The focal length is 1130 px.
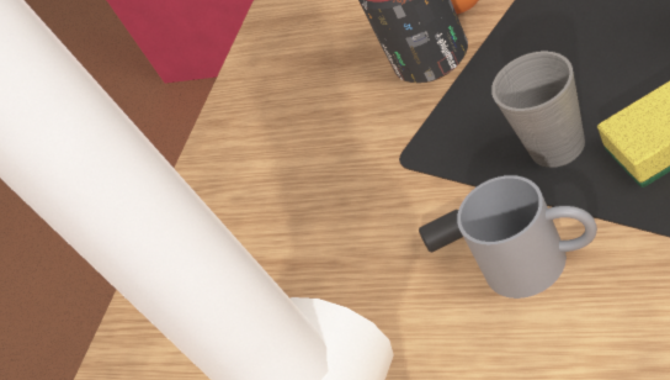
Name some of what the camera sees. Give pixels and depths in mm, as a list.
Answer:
- charger [441,231]: 1028 mm
- jar [410,11]: 1139 mm
- mug [527,251]: 927 mm

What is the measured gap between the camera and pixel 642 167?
97.1cm

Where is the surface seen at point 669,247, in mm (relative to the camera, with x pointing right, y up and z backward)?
(282, -48, -938)

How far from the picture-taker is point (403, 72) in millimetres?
1205

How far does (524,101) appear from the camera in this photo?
105.6cm

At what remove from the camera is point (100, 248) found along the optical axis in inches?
25.51

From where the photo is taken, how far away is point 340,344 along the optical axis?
0.774m

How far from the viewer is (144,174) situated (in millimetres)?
641

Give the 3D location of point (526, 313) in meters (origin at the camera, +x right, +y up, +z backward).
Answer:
(0.163, -0.105, -0.954)

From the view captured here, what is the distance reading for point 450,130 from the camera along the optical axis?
1142 millimetres

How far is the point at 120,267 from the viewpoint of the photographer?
0.658 meters
